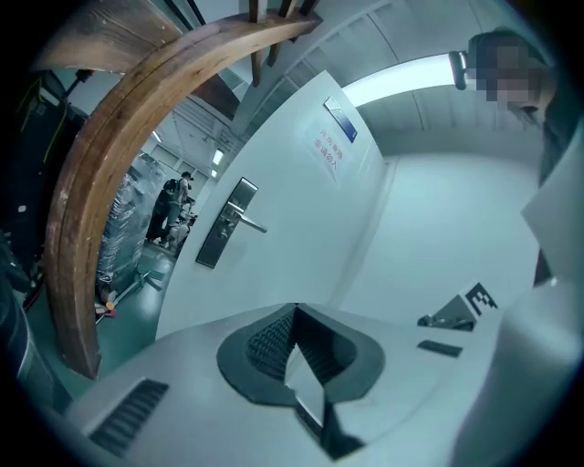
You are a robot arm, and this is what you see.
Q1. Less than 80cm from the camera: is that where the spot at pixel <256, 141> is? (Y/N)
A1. Y

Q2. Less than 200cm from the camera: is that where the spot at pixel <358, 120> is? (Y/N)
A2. Y

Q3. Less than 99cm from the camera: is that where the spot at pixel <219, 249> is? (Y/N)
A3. Y

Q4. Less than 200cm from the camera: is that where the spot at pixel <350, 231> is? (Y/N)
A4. Y

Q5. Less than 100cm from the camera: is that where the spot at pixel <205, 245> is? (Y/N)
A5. Y

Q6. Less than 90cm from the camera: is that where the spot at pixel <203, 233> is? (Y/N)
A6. Y

